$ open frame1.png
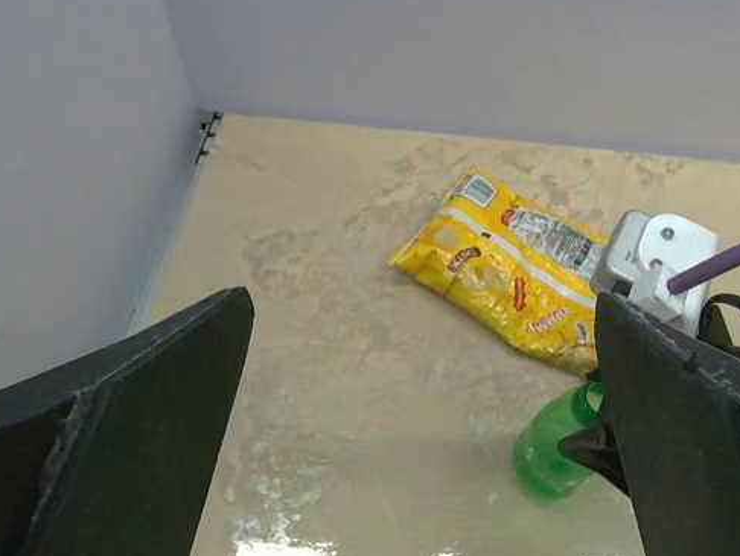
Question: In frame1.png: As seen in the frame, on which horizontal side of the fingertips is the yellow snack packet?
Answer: right

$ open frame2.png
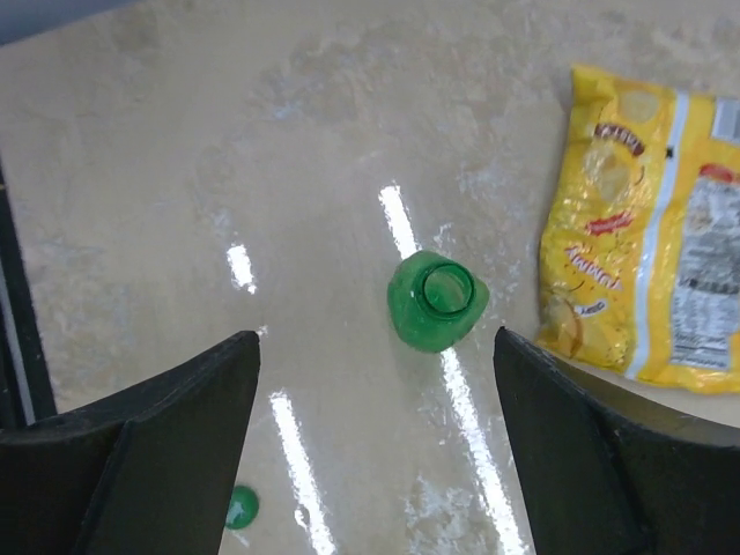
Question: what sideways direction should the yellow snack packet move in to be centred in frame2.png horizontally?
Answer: left

